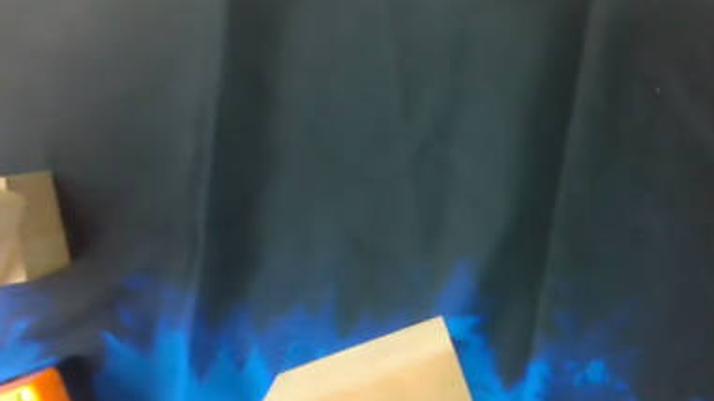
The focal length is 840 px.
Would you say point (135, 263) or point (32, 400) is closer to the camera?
point (32, 400)

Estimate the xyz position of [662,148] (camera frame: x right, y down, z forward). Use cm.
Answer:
(18.5, -3.1, 50.6)

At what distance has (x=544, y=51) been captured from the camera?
0.51 m

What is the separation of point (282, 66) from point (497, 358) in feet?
0.74

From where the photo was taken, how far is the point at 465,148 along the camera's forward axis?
1.689 ft

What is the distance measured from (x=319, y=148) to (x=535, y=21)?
0.15 m

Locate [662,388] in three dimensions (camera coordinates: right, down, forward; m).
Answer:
(0.190, 0.117, 0.522)

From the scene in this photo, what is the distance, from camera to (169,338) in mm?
539

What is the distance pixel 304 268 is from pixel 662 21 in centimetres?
26.4

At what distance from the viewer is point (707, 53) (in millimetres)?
498

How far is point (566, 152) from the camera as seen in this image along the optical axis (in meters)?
0.51

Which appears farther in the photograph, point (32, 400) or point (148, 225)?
point (148, 225)

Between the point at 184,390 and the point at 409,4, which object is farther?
the point at 184,390

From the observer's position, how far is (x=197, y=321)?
0.54m

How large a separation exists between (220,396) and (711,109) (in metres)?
0.35

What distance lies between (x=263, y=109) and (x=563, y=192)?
19.1 cm

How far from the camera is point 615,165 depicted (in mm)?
509

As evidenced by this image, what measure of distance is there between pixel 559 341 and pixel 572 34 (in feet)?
0.62

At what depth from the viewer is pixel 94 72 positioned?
52.7 centimetres

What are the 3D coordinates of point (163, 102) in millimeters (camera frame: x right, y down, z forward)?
(-118, -60, 526)

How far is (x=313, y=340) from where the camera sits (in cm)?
53.3
